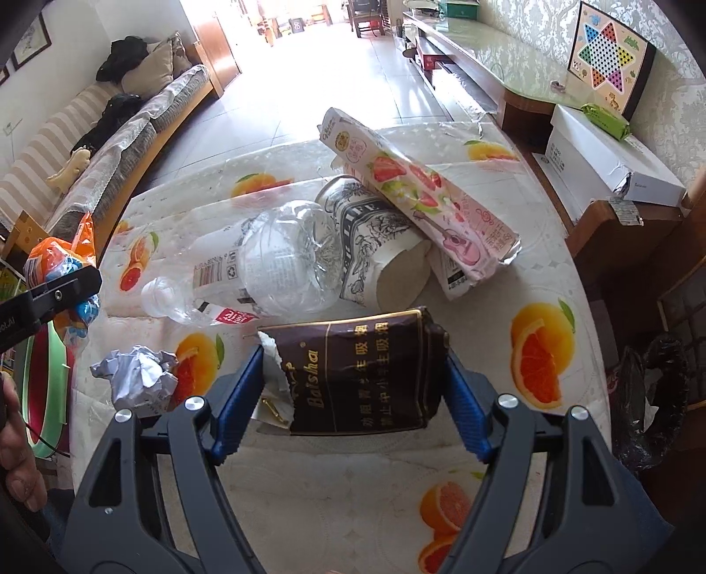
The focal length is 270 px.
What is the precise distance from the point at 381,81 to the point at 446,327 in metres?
1.647

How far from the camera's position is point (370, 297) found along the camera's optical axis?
0.138m

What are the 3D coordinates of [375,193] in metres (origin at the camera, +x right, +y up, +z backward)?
(0.015, 0.052, -0.162)

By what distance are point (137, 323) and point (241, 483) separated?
7.05 inches

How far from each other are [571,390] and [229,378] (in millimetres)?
189

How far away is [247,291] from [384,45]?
271.3 cm

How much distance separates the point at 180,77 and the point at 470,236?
85.75 inches

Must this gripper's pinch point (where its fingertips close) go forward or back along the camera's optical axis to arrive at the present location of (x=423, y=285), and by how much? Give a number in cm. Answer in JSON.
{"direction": "forward", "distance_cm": 3.8}

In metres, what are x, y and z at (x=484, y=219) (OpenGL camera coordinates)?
(0.089, 0.038, -0.163)

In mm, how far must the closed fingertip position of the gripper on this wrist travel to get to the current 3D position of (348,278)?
41

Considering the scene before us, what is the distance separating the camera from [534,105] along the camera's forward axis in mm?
377

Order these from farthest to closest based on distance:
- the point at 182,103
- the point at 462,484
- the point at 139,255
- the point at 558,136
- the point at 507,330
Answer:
the point at 182,103, the point at 558,136, the point at 139,255, the point at 507,330, the point at 462,484

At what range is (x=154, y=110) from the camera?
1025 millimetres

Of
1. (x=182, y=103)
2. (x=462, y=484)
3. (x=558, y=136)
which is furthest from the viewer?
(x=182, y=103)

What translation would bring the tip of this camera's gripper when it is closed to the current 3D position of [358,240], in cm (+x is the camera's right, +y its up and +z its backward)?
(0.3, 5.6, -1.5)

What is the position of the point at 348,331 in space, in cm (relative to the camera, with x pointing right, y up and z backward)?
(-0.1, -2.0, -9.6)

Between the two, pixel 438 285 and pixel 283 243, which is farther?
pixel 438 285

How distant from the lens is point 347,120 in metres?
0.160

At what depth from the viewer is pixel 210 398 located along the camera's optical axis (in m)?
0.074

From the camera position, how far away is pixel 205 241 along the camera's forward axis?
15.0cm

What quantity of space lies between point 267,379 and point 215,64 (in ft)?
8.604

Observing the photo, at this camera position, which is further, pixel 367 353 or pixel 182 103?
pixel 182 103

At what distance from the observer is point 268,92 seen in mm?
1494

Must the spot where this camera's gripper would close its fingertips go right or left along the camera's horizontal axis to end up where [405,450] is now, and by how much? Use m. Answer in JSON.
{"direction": "right", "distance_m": 0.029}

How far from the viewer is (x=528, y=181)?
7.91 inches

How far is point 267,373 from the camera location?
10.2 cm

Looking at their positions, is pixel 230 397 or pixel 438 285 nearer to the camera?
pixel 230 397
